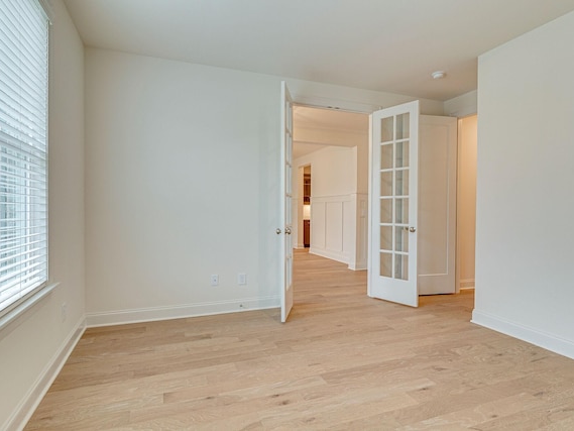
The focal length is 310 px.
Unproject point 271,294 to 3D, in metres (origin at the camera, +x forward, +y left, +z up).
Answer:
(3.49, 0.17, -0.89)

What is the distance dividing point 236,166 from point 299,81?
4.12 ft

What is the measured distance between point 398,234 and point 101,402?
10.9 feet

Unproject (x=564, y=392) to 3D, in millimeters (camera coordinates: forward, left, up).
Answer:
(1918, -1685, -1074)

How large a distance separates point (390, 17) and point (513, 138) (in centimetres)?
152

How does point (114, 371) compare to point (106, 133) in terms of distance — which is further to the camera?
point (106, 133)

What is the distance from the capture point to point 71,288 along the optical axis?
243 cm

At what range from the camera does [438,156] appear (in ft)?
13.4

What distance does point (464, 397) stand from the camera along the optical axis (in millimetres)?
1844

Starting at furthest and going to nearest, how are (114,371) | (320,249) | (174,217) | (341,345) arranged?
(320,249) > (174,217) > (341,345) > (114,371)

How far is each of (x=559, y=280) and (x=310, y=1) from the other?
9.28 feet

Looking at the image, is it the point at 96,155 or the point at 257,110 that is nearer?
the point at 96,155

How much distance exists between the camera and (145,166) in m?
3.02

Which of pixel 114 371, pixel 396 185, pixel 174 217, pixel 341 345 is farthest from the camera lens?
pixel 396 185

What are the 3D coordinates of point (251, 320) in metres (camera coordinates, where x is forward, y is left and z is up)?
(3.09, 0.35, -1.05)

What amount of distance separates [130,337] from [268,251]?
5.08 feet

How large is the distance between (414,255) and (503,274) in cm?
89

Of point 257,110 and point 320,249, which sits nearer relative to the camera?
point 257,110

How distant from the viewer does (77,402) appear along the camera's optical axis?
1.74 meters

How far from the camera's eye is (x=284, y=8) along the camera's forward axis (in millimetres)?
2296

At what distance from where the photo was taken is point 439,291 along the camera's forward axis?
163 inches

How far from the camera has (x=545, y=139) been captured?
2.56 meters

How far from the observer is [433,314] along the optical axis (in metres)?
3.33
